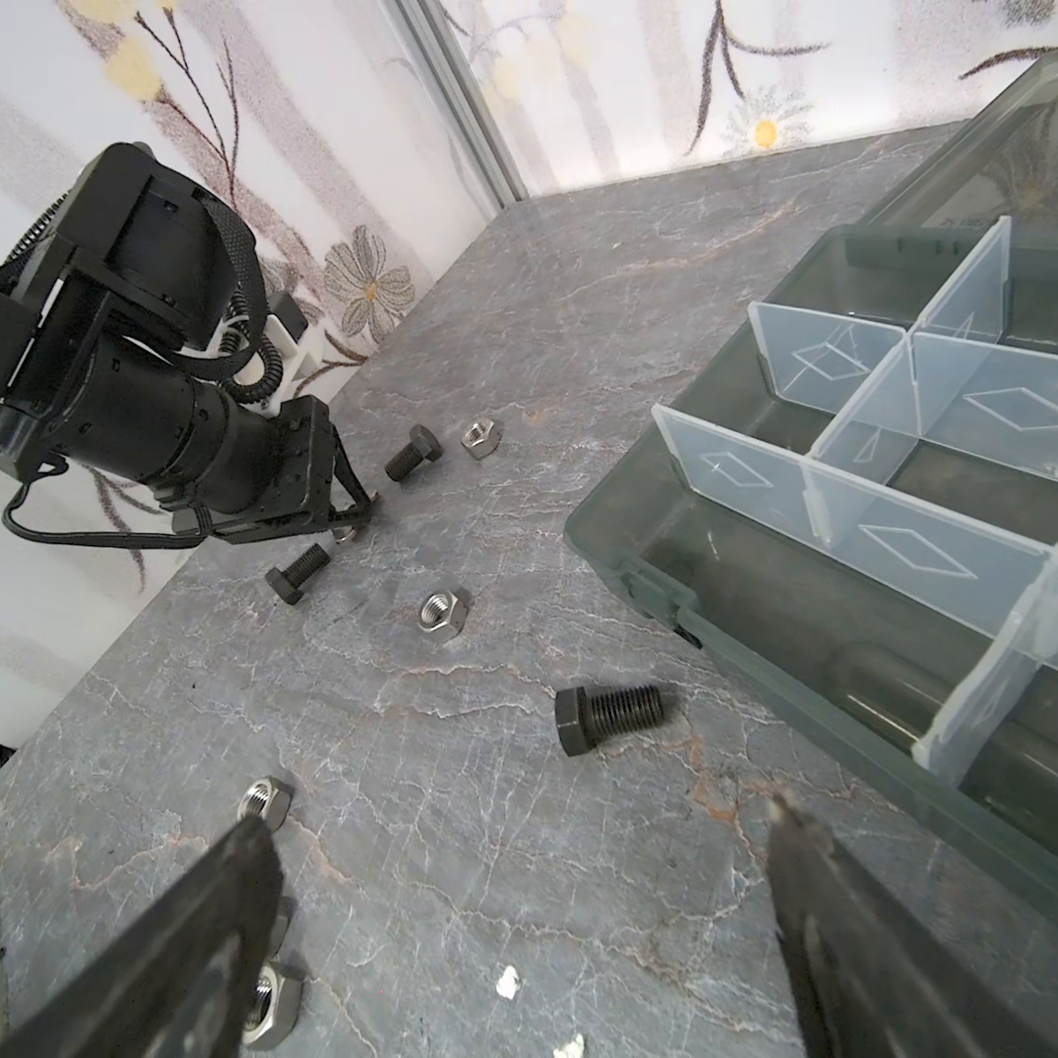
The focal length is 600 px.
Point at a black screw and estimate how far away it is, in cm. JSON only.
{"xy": [624, 711], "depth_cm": 23.3}
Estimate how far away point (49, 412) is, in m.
0.24
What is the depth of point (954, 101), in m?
0.40
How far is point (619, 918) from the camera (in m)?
0.20
